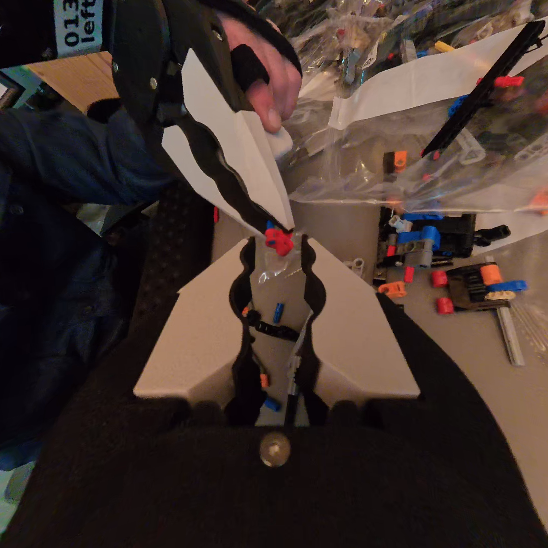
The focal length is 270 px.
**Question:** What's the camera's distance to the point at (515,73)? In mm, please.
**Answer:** Its depth is about 156 mm.

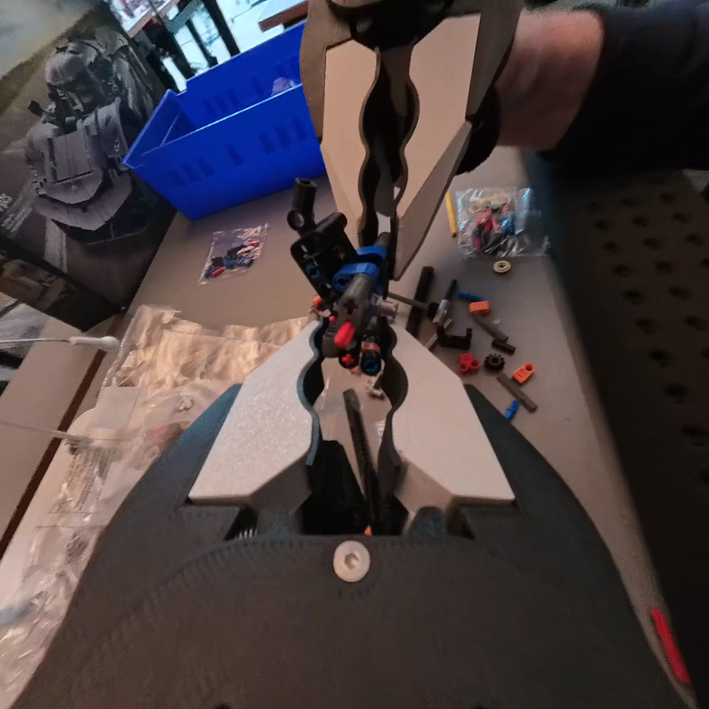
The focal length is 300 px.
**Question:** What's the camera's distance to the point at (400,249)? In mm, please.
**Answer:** Its depth is about 125 mm.

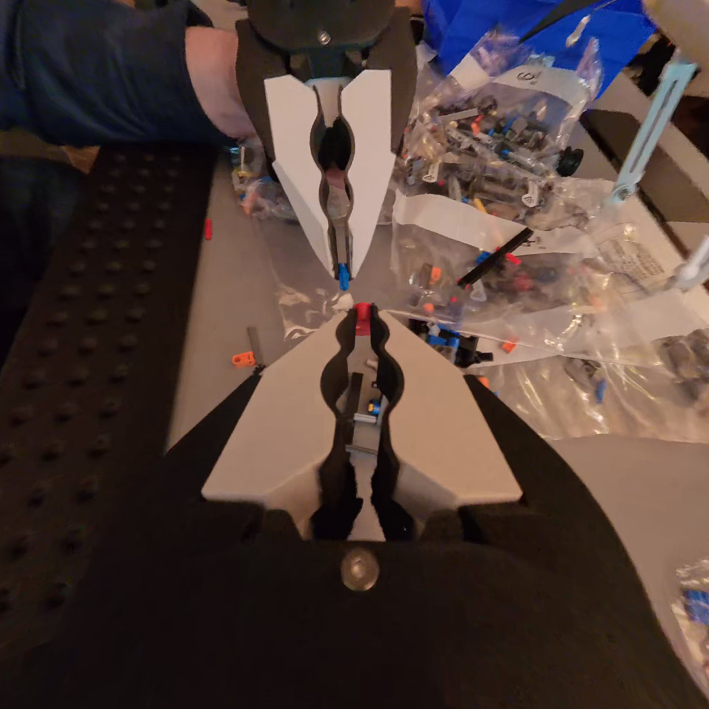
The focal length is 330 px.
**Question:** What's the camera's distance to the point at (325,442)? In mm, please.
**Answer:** Its depth is about 75 mm.

